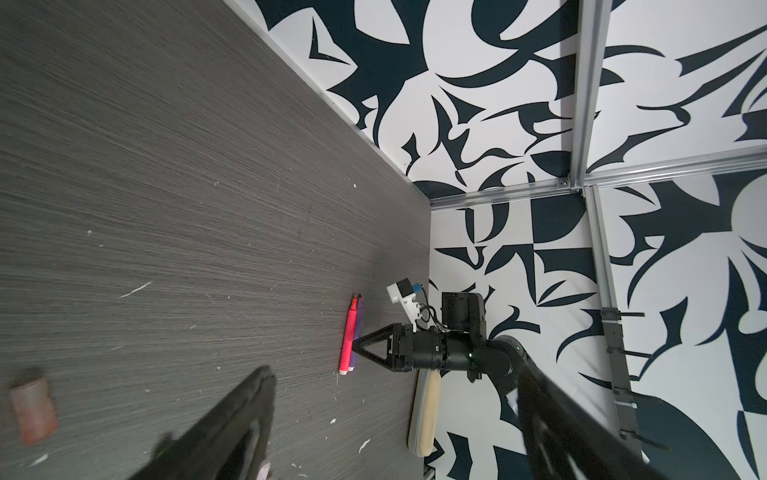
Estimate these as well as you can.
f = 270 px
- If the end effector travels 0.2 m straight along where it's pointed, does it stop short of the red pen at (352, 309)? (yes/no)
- Yes.
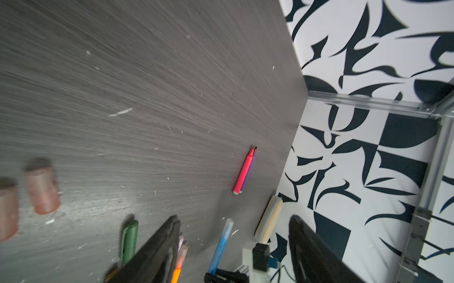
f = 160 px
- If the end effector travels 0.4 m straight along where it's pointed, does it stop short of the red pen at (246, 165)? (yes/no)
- No.
